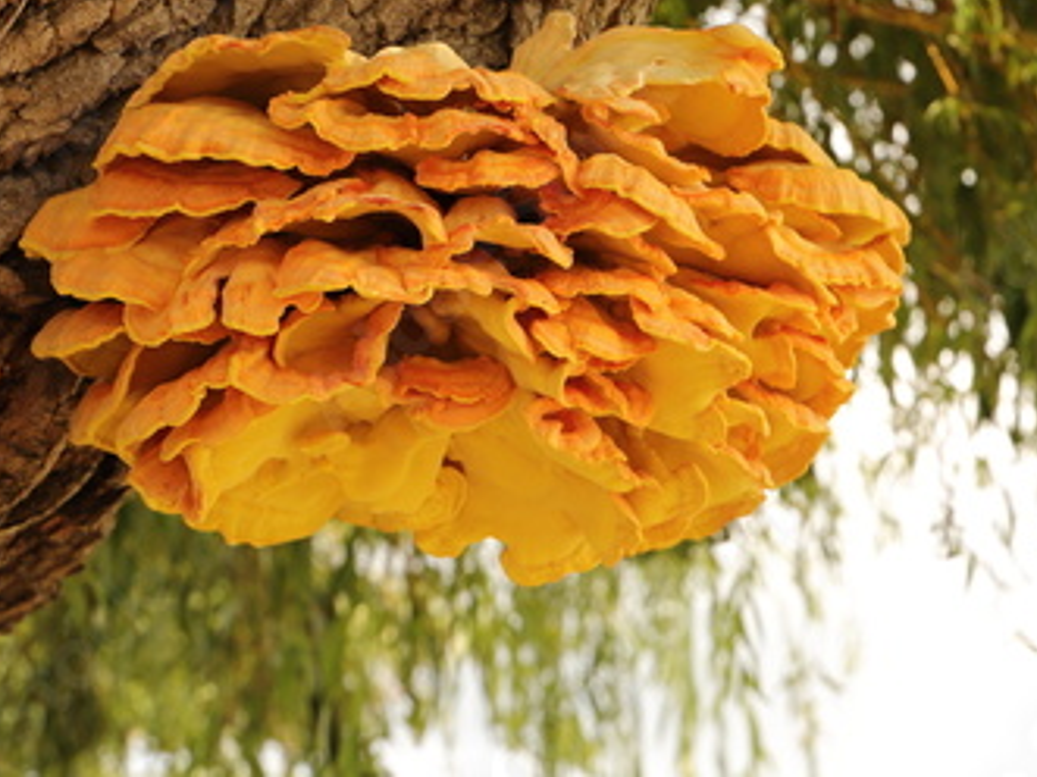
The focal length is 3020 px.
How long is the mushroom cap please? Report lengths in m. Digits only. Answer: 0.40
